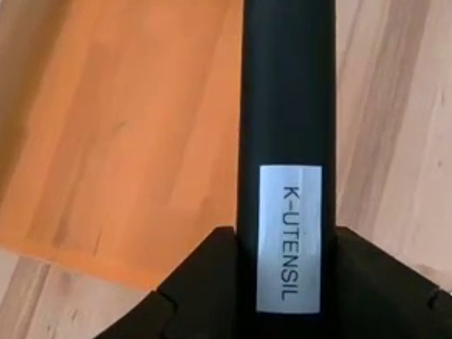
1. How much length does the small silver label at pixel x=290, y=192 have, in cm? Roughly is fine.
3 cm
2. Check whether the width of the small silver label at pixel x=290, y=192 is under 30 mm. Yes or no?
yes
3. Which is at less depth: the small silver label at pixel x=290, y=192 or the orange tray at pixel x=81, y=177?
the small silver label
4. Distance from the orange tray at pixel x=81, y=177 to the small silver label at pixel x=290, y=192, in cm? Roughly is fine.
29 cm
